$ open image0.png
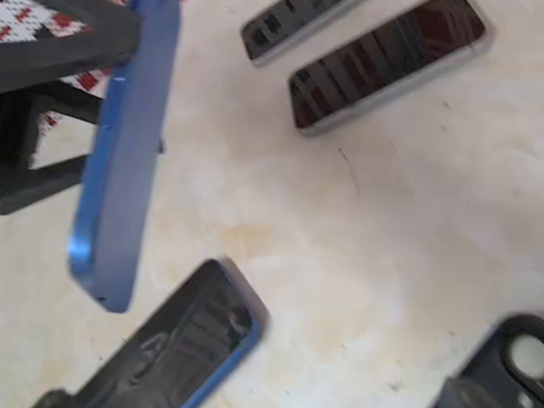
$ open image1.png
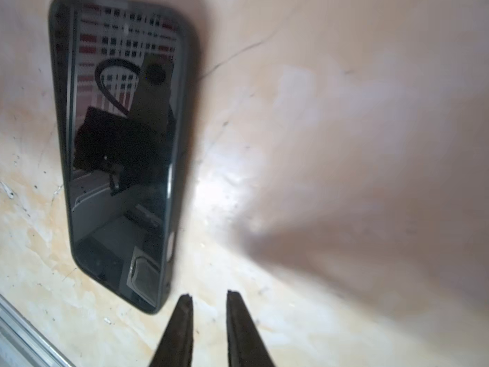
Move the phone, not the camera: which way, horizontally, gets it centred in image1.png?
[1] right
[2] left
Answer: 1
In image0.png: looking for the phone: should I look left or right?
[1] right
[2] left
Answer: 1
